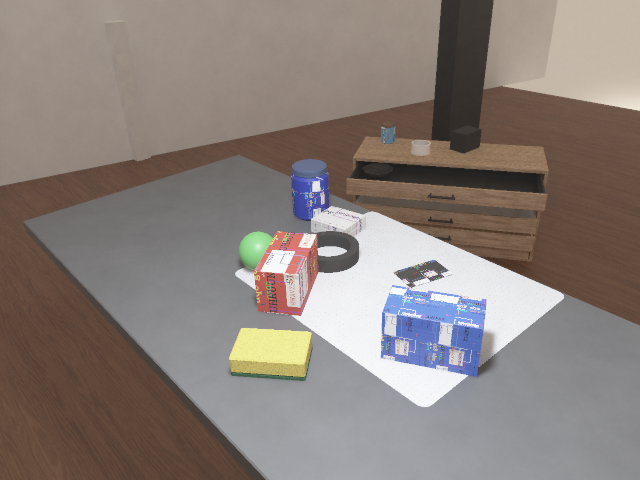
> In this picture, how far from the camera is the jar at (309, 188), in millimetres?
1053 millimeters.
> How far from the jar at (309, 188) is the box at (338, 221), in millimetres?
90 millimeters.
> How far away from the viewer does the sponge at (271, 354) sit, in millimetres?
701 millimeters.
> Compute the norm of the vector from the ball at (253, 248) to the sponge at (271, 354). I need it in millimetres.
240 millimeters.
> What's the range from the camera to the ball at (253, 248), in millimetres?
894 millimeters.
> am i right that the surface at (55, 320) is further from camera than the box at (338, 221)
Yes.
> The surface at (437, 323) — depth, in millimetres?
674 millimeters.
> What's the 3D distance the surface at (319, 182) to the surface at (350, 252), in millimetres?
188 millimeters.
